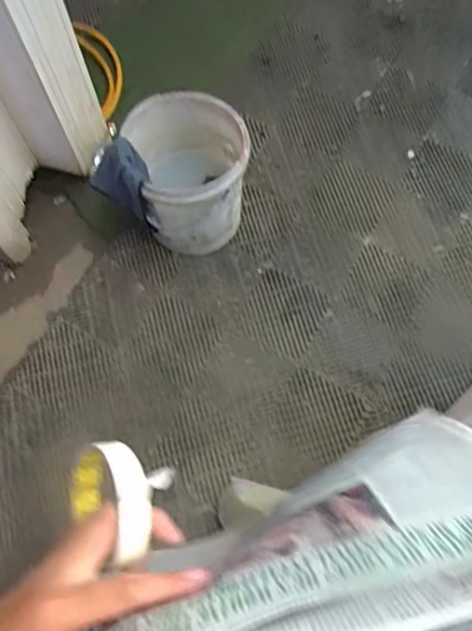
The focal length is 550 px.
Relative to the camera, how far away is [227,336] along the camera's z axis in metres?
1.391

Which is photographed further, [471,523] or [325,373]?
[325,373]

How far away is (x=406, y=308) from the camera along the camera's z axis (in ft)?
4.673

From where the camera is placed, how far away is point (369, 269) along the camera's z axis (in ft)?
4.835

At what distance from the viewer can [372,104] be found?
1609 millimetres

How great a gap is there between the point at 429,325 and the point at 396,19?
971 mm

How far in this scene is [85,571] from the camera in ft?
1.124

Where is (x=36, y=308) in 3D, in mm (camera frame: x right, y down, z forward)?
(-524, -19, 1456)

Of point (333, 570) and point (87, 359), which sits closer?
point (333, 570)

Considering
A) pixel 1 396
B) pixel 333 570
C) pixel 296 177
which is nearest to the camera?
pixel 333 570

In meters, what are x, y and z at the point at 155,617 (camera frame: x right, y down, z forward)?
(-0.047, 0.174, 0.315)

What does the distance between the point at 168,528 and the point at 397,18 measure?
1771mm

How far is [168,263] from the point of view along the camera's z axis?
1471 mm

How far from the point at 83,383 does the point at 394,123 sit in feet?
3.694

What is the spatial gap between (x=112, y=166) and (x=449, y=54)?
108.0cm

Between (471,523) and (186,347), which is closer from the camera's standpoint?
(471,523)

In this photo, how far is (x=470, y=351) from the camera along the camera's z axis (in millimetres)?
1352

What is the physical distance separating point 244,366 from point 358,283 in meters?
0.382

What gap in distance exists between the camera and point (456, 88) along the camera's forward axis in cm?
159.9

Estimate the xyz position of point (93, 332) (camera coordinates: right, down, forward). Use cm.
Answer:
(-36.0, 4.3, 139.8)

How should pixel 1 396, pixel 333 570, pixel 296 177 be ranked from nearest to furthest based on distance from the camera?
pixel 333 570
pixel 1 396
pixel 296 177

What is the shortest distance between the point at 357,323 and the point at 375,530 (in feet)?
3.670

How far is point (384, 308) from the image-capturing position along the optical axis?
142.8cm
